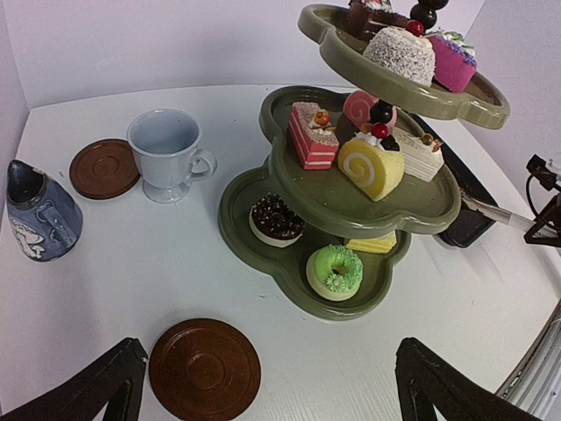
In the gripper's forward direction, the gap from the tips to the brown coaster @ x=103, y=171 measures 29.1 centimeters.
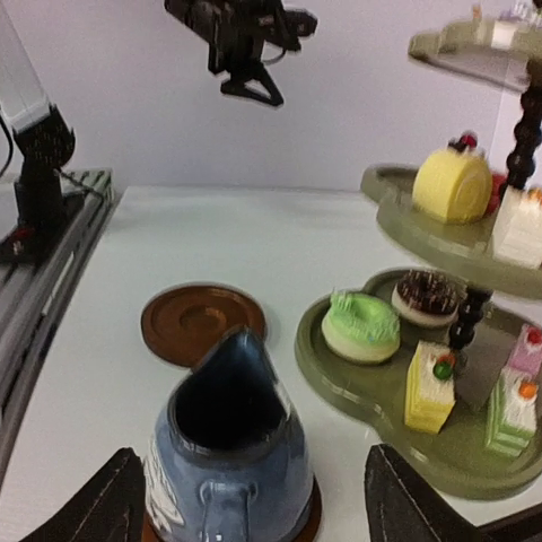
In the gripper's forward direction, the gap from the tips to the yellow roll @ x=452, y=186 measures 17.4 centimeters.
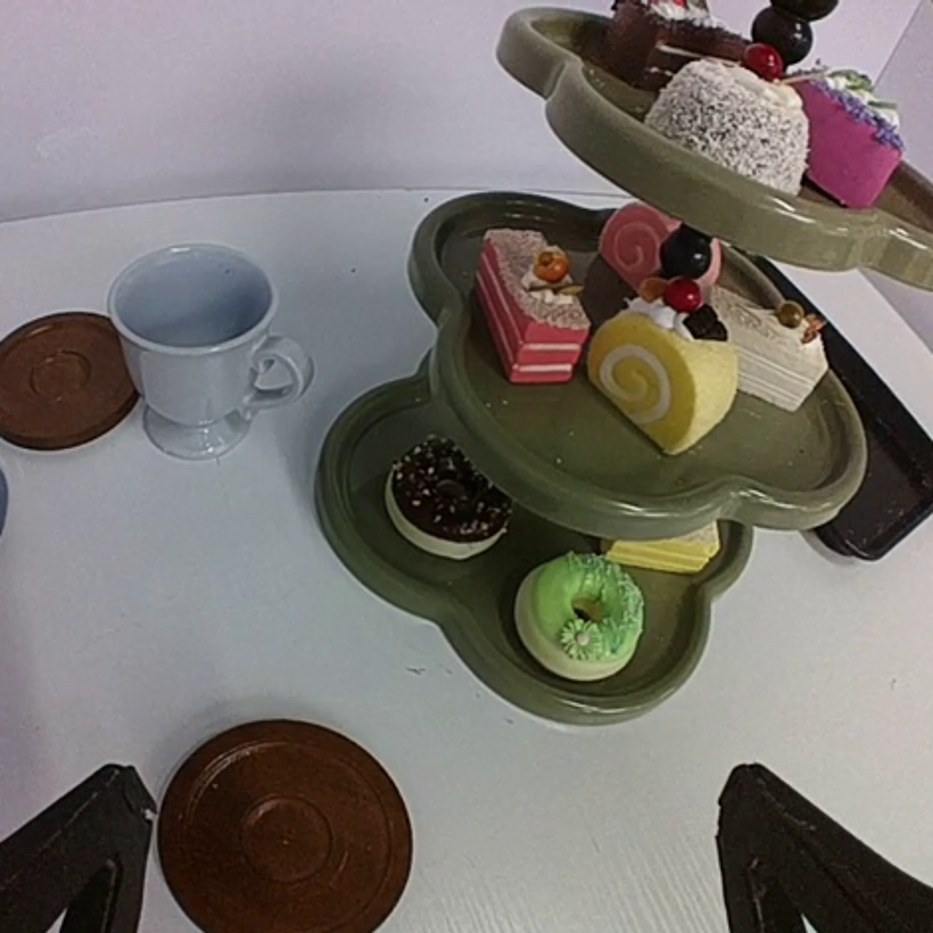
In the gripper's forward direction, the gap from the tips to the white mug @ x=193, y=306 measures 29.0 centimeters.
